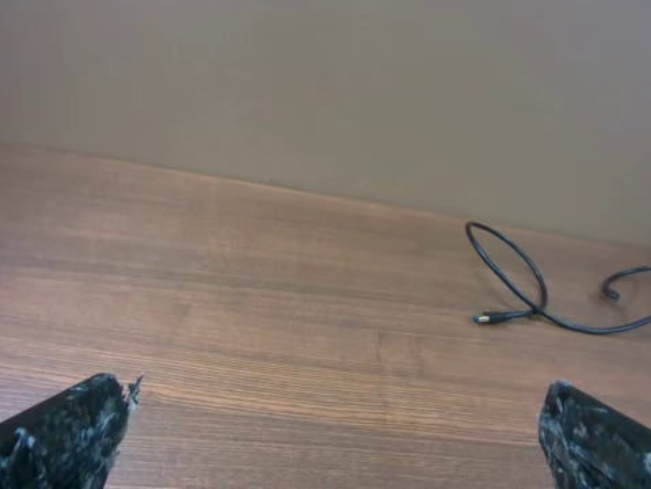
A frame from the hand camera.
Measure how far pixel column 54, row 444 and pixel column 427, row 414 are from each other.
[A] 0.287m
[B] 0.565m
[A] 0.287m

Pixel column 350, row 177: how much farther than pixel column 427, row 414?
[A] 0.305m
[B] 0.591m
[A] 0.305m

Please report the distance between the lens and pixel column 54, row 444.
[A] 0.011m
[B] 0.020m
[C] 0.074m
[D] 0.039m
[C] 0.074m

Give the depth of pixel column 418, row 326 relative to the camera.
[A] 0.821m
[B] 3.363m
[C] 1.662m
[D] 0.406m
[D] 0.406m

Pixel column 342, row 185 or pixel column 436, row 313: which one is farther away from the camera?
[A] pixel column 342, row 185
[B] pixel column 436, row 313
[A] pixel column 342, row 185

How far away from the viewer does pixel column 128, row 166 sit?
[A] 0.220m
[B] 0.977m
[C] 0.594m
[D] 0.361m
[C] 0.594m

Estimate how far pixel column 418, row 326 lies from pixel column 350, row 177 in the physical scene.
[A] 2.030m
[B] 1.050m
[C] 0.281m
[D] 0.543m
[C] 0.281m

